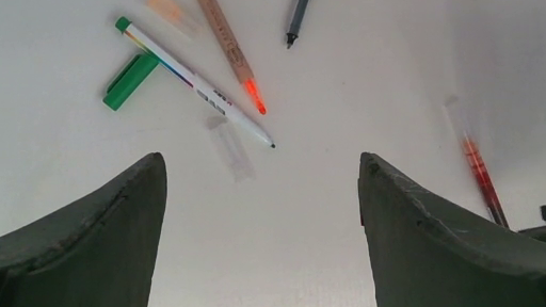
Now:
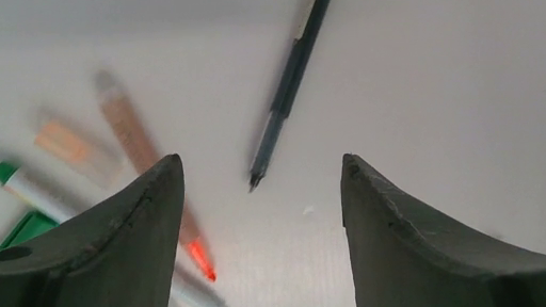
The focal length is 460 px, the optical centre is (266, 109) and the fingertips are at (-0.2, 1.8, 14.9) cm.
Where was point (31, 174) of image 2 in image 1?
[142, 25]
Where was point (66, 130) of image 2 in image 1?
out of view
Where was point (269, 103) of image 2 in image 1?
out of view
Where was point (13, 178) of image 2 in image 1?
[129, 27]
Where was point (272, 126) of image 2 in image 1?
[301, 4]
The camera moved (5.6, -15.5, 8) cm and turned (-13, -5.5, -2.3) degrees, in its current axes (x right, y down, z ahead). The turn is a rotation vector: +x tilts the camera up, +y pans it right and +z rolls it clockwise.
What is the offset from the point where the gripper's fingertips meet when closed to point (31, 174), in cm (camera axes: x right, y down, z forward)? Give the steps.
Match in image 1: (142, 25)
Lens distortion: small
Without the rotation = (142, 25) rotated by (13, 5.5, 2.3) degrees = (187, -91)
Shift in y = -91 - 174 = -265 px
Pixels from centre = -91 - 109 = -200 px
Depth = (focal length * move down - pixels from centre * move ahead) / shift = (460 * (-15.5) - (-200) * 8) / (-265) = (-7130 - (-1600)) / (-265) = -5530 / (-265) = 20.9 cm
Right of the camera = (x - centre x) * depth / focal length = (31 - 266) * 20.9 / 460 = -10.7 cm
Down from the camera = (y - centre y) * depth / focal length = (174 - 109) * 20.9 / 460 = 3.0 cm
Offset = (right, down, depth) - fingertips = (-10.7, 3.0, 20.9) - (-0.2, 1.8, 14.9) = (-10.5, 1.2, 6.0) cm
Between the fingers? no
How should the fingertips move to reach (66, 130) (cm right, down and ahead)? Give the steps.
Match in image 1: out of view, so can't triangulate
Depth by eye ≈ 20.8 cm
Right of the camera = (x - centre x) * depth / focal length = (66 - 266) * 20.8 / 460 = -9.0 cm
Down from the camera = (y - centre y) * depth / focal length = (130 - 109) * 20.8 / 460 = 0.9 cm
Offset = (right, down, depth) - fingertips = (-9.0, 0.9, 20.8) - (-0.2, 1.8, 14.9) = (-8.8, -0.9, 5.9) cm
Between the fingers? no
